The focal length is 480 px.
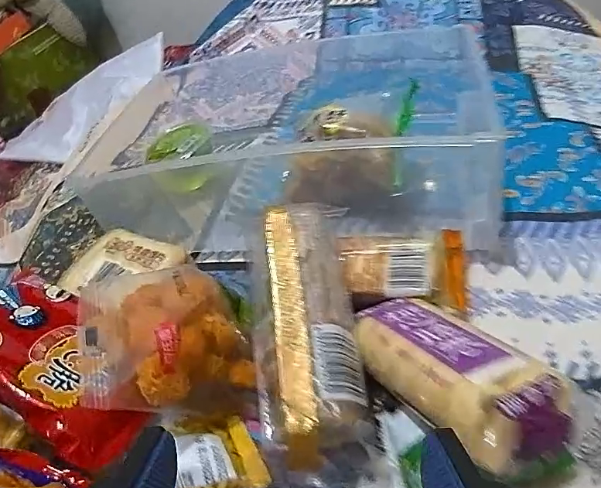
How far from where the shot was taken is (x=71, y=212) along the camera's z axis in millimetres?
396

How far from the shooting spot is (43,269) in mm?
347

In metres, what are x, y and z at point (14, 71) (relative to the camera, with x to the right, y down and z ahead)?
(-0.936, -0.615, 1.321)

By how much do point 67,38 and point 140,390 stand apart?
5.643 ft

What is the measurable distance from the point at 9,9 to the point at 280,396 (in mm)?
1822

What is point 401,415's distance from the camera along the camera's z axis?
17.0 centimetres

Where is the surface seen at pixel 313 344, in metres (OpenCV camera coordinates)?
(0.005, 0.037, 0.173)

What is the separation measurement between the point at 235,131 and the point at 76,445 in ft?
1.032

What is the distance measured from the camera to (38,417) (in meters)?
0.153

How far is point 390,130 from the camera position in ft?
0.851

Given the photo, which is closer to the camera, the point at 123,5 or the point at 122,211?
the point at 122,211

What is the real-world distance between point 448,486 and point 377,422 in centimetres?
9.5

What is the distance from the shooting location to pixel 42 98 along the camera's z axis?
3.914 feet

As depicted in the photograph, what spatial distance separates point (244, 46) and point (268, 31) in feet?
0.120

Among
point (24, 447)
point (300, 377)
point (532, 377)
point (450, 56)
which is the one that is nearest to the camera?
point (532, 377)

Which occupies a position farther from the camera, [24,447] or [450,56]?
[450,56]

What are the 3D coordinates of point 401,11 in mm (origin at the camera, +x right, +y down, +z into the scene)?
(122, -292, 536)

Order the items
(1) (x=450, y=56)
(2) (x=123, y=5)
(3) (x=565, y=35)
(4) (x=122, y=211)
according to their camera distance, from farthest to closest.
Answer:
(2) (x=123, y=5)
(3) (x=565, y=35)
(1) (x=450, y=56)
(4) (x=122, y=211)

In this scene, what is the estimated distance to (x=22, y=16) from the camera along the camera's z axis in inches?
53.11

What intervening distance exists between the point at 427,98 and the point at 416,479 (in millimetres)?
291

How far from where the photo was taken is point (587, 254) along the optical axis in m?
0.228

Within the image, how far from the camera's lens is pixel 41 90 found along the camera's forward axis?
3.876 feet
